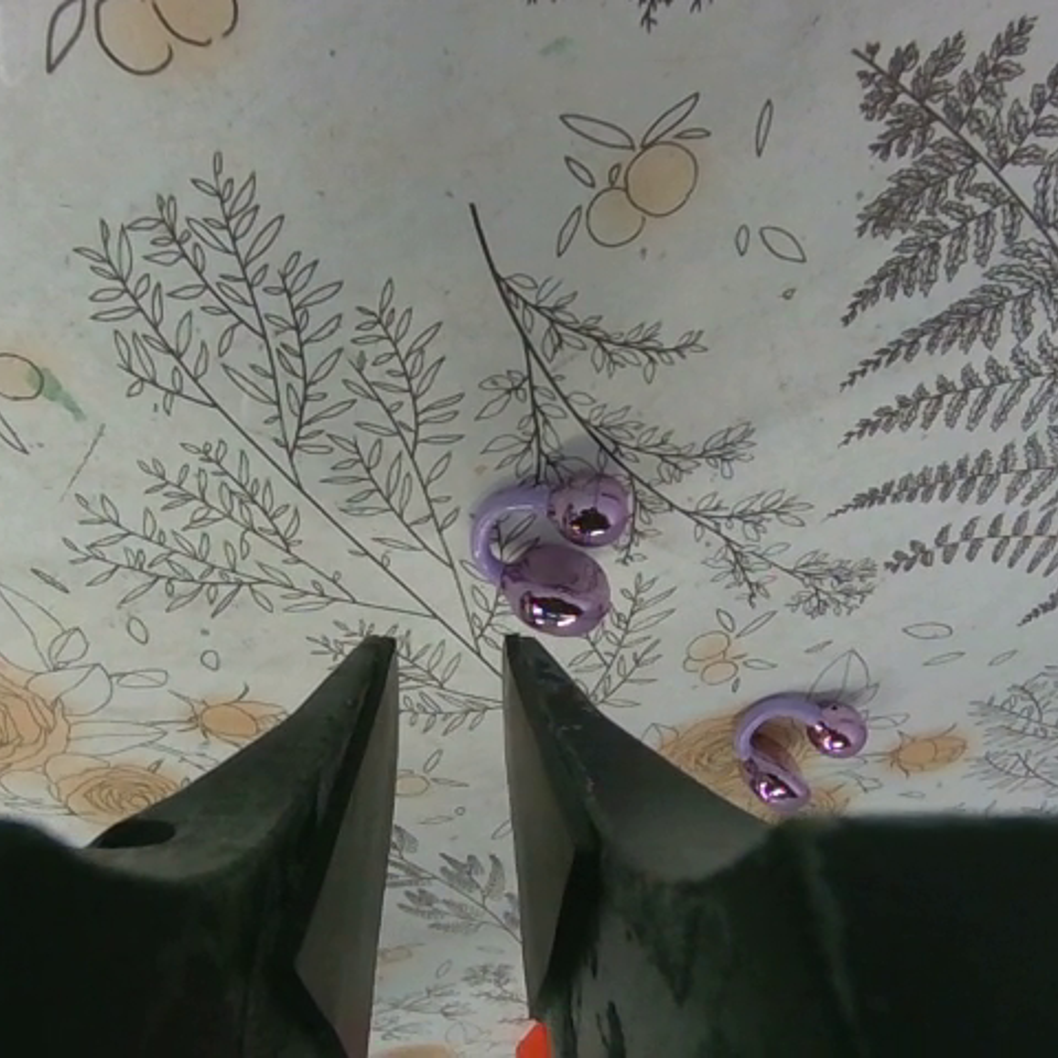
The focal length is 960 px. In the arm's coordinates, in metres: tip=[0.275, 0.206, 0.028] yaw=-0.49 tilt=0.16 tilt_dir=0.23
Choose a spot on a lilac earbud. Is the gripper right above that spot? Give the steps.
Lilac earbud: pixel (838, 728)
Going straight down, the gripper lands at: (432, 541)
Error right in the picture ≈ 0.091 m
Error up in the picture ≈ -0.067 m
Picture right, in the arm's axes = (cos(yaw), sin(yaw)) = (cos(-0.49), sin(-0.49)) = (0.882, -0.471)
Picture up, in the arm's axes = (-sin(yaw), cos(yaw)) = (0.471, 0.882)
Move = error right * picture right + error up * picture up = 0.091 * (0.882, -0.471) + (-0.067) * (0.471, 0.882) = (0.049, -0.102) m
Goal = tip + move = (0.275, 0.206) + (0.049, -0.102) = (0.324, 0.104) m
Distance to move = sqrt(0.049^2 + (-0.102)^2) = 0.113 m
Lined up (within 0.02 m)? 0.113 >= 0.02, so no
